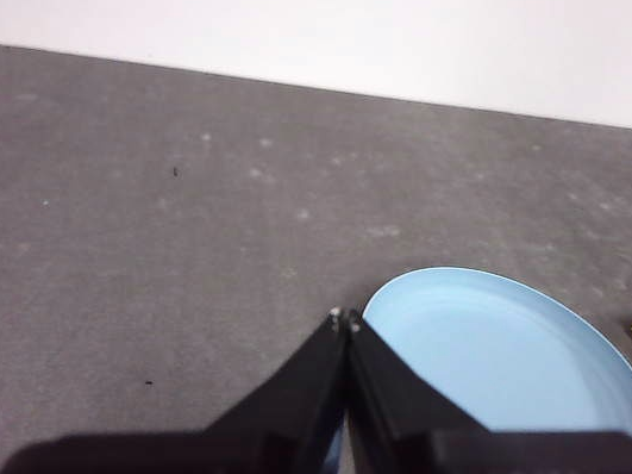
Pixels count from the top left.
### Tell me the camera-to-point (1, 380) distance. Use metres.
Roughly 0.313 m.

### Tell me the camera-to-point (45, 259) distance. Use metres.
Roughly 0.397 m.

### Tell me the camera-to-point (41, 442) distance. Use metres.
Roughly 0.289 m.

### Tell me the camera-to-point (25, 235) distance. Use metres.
Roughly 0.413 m.

